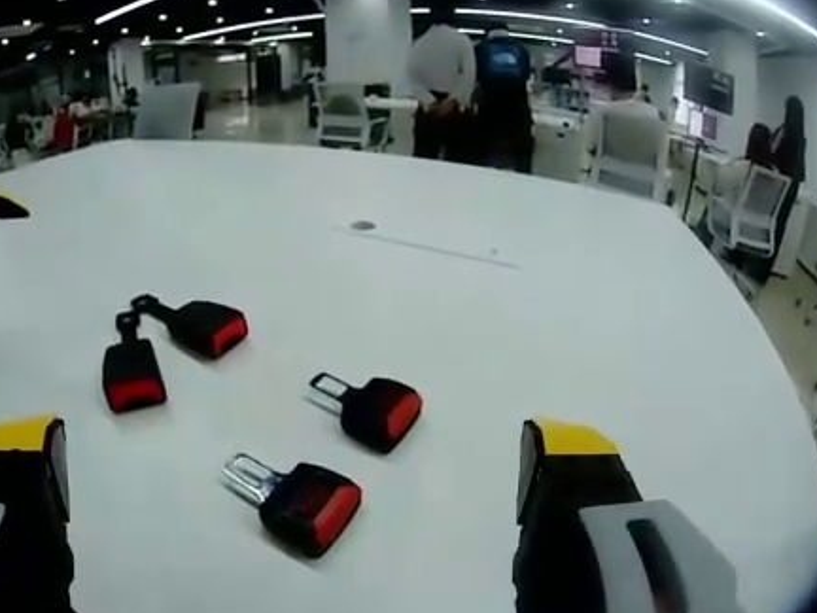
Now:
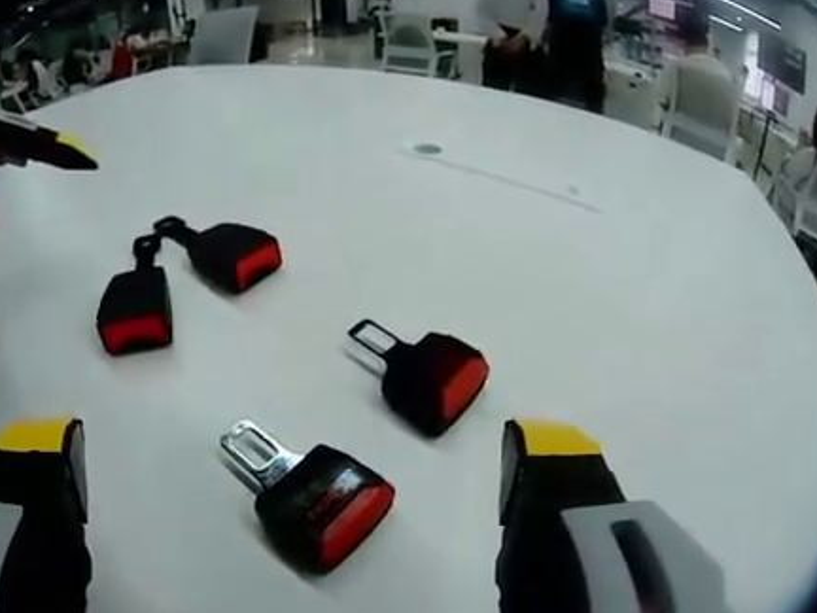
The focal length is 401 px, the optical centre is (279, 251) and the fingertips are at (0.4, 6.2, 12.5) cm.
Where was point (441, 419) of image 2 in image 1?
[389, 440]
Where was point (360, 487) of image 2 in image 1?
[336, 488]
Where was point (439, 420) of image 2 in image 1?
[387, 441]
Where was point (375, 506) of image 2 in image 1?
[349, 501]
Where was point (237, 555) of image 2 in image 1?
[242, 553]
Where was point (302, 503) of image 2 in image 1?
[294, 504]
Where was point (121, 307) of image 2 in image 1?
[121, 372]
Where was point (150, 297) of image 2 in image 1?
[143, 364]
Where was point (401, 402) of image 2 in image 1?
[356, 430]
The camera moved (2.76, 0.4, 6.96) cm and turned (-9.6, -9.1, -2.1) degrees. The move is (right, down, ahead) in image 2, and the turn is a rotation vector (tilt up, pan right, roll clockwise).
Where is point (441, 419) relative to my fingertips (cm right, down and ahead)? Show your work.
Same point in image 1: (389, 440)
Lens distortion: too large to triangulate
Depth by eye: about 18.1 cm
Right of the camera: about 8.4 cm
Down from the camera: about 8.6 cm
Offset = (right, down, depth) - fingertips = (8.4, 8.6, 18.1) - (0.4, 6.2, 12.5) = (8.0, 2.4, 5.6) cm
Would the fingertips close on that exact spot? no
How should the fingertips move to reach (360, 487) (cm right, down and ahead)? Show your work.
Same point in image 1: (336, 488)
Lens distortion: too large to triangulate
Depth by eye: about 14.5 cm
Right of the camera: about 3.4 cm
Down from the camera: about 9.9 cm
Offset = (right, down, depth) - fingertips = (3.4, 9.9, 14.5) - (0.4, 6.2, 12.5) = (3.0, 3.7, 2.0) cm
Would the fingertips close on that exact spot? no
